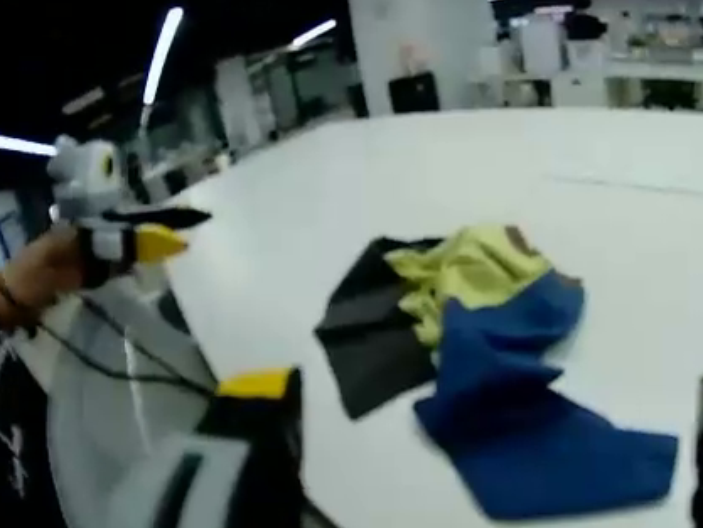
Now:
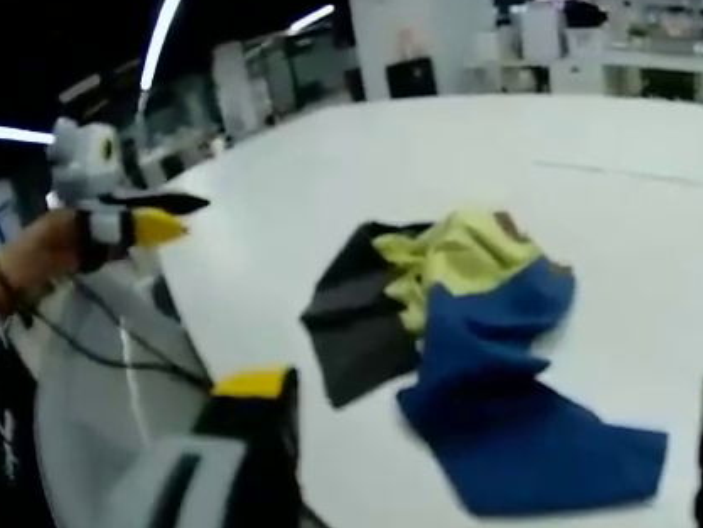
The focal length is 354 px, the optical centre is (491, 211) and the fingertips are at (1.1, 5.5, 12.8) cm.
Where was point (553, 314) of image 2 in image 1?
[564, 325]
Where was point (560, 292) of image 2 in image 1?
[570, 304]
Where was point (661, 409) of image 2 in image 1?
[669, 412]
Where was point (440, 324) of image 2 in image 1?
[455, 337]
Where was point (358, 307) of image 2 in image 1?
[372, 321]
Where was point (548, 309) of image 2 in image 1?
[558, 321]
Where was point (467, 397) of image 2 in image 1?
[483, 406]
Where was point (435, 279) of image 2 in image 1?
[449, 293]
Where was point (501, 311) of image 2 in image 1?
[514, 323]
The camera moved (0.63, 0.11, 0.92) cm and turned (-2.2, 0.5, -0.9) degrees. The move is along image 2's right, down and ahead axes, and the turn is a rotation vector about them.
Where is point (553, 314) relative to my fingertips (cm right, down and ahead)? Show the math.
Same point in image 1: (564, 325)
Lens distortion: small
Without the rotation = (564, 325) rotated by (2.2, -0.5, 0.9) degrees = (558, 311)
Shift in x = 558 - 553 = 5 px, too small to triangulate
Depth ~ 28.4 cm
Right of the camera ~ 5.2 cm
Down from the camera ~ 8.6 cm
Offset = (right, down, depth) - fingertips = (5.2, 8.6, 28.4) - (1.1, 5.5, 12.8) = (4.1, 3.1, 15.6) cm
Is that point where the fingertips would close? no
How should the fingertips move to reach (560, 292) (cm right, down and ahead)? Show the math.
Same point in image 1: (570, 304)
Lens distortion: small
Without the rotation = (570, 304) rotated by (2.2, -0.5, 0.9) degrees = (565, 291)
Shift in x = 565 - 560 = 5 px, too small to triangulate
Depth ~ 30.3 cm
Right of the camera ~ 6.1 cm
Down from the camera ~ 7.2 cm
Offset = (right, down, depth) - fingertips = (6.1, 7.2, 30.3) - (1.1, 5.5, 12.8) = (5.0, 1.7, 17.5) cm
Is that point where the fingertips would close? no
